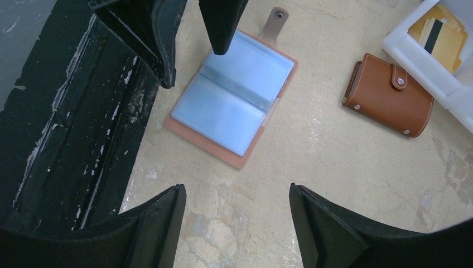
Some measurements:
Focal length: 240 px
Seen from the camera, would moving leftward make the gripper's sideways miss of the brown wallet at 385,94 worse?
yes
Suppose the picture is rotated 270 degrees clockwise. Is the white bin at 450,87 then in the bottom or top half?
top
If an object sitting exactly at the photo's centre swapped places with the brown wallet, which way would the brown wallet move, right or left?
left
